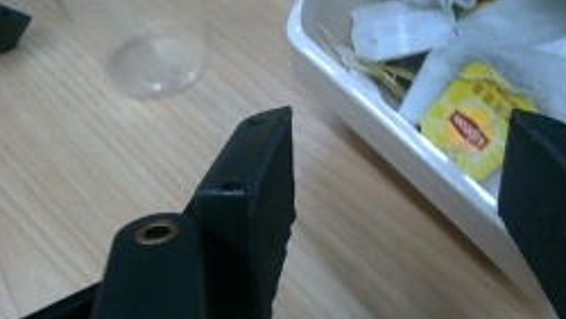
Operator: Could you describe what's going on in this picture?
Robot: Black gripper fingers reach over a table with a light wood-grain surface. At the upper right is a white container holding pale, crumpled items and a yellow tag with a red logo. A clear, round object stands near the top left.
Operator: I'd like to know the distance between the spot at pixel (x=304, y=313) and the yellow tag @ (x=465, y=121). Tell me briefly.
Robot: Just about 8.7 cm.
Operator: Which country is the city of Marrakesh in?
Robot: Morocco
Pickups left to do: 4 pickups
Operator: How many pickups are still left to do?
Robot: There are 4 pickups left to do.
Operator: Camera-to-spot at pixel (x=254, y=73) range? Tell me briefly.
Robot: 24.5 cm.
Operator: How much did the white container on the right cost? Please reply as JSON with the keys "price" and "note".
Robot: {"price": null, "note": "The photo doesn't show what the container cost, so I can't tell."}
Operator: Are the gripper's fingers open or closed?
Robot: They're open.
